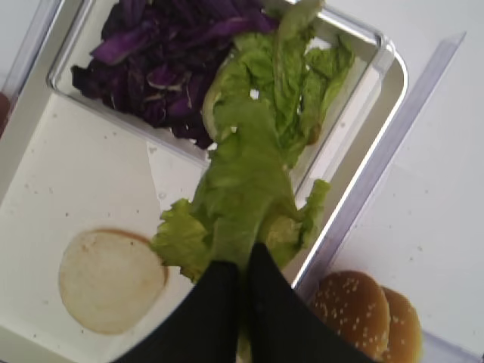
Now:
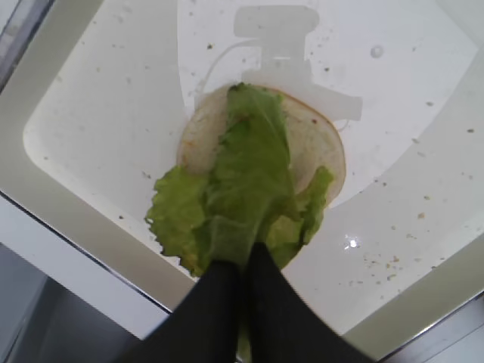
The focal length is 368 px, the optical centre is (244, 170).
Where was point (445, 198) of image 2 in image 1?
hidden
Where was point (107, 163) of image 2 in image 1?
[19, 303]
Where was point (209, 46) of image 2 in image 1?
[67, 215]
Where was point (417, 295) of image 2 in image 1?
hidden
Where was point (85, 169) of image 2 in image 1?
[5, 311]
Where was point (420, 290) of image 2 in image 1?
hidden
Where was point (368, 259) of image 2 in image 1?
hidden
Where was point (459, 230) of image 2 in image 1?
hidden
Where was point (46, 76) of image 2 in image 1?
out of view
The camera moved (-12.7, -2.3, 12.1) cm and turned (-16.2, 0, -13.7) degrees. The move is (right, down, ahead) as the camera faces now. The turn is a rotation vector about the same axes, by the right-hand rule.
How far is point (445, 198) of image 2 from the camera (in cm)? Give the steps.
Same point in image 1: hidden, so can't triangulate
Depth ≈ 20.5 cm
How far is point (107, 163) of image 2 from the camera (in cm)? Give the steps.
Same point in image 1: (19, 303)
Lens distortion: small
With the camera's turn undone = (19, 303) rotated by (16.2, 0, 13.7) degrees = (16, 141)
Disparity in x = 16 − 107 = -91 px
Pixels from centre = 16 − 244 = -228 px
Depth = (focal length × move right − pixels from centre × move ahead) ÷ disparity = (368 × (-12.7) − (-228) × 12.1) ÷ (-91) = (-4673.6 − (-2758.8)) ÷ (-91) = -1914.8 ÷ (-91) = 21.0 cm
